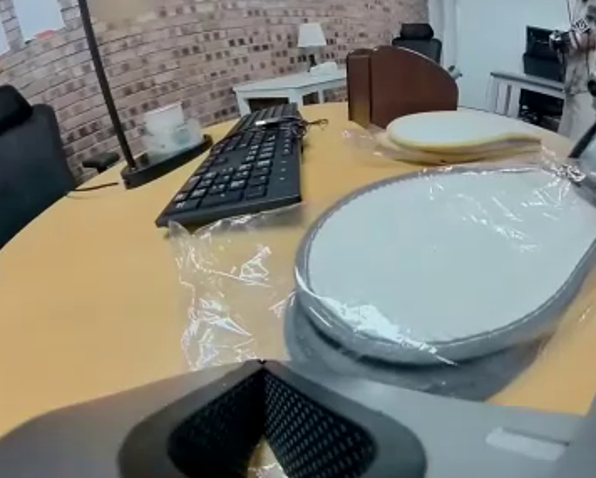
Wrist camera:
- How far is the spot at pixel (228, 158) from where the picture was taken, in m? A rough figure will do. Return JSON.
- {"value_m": 0.28}
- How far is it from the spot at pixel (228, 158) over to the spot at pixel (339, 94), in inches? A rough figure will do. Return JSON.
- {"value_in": 94}
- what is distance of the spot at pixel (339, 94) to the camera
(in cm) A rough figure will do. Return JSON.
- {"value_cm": 225}
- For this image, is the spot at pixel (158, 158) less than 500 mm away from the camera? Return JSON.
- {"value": true}
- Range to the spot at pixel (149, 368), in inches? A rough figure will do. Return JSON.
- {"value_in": 4}
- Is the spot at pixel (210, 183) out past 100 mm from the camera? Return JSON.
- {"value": true}
